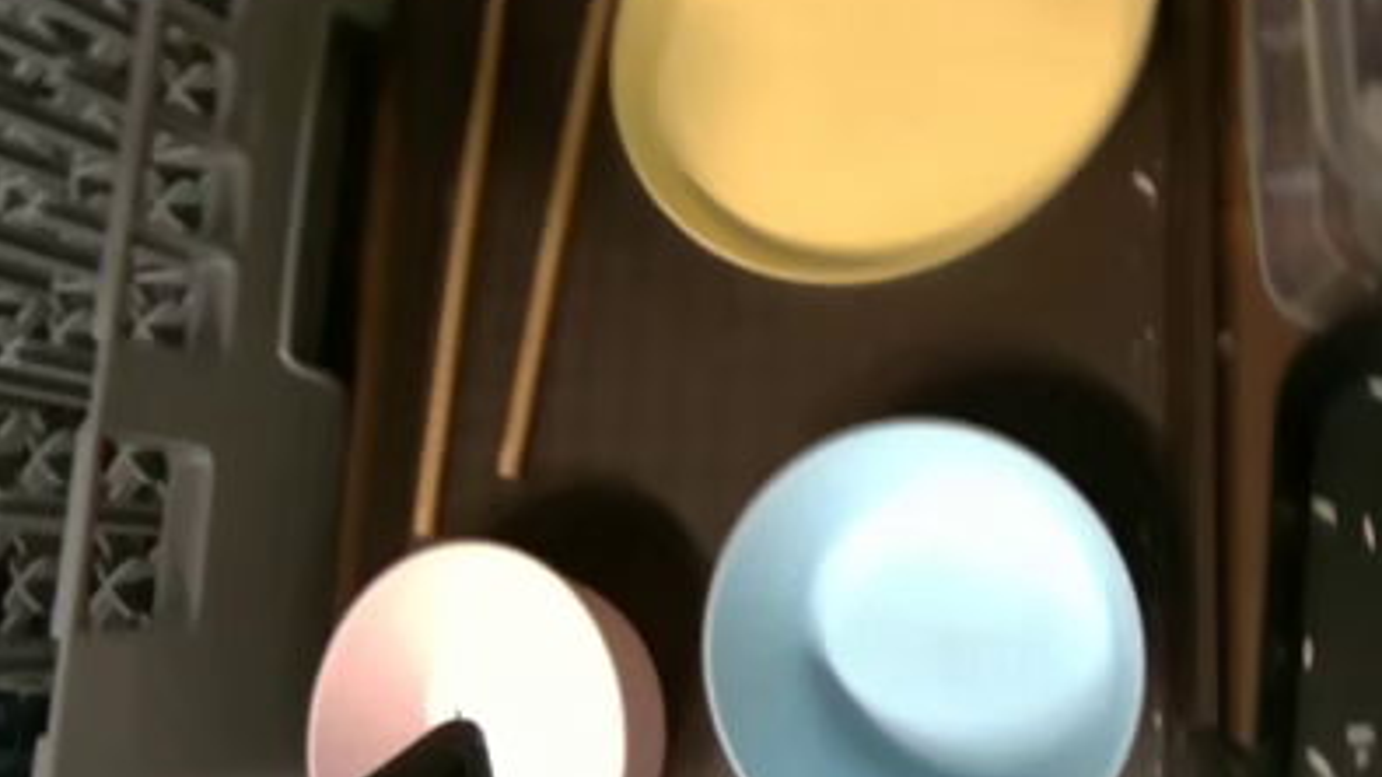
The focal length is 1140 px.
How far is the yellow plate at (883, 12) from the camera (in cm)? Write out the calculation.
True span ≈ 18.3 cm
Opposite edges: (617, 31), (1149, 31)
Apparent span = 1149 − 617 = 532 px
Distance = focal length × true span ÷ apparent span = 1140 × 18.3 ÷ 532 = 39.2 cm
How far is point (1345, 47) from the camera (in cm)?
24.2
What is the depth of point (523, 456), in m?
0.409
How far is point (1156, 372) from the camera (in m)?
0.332
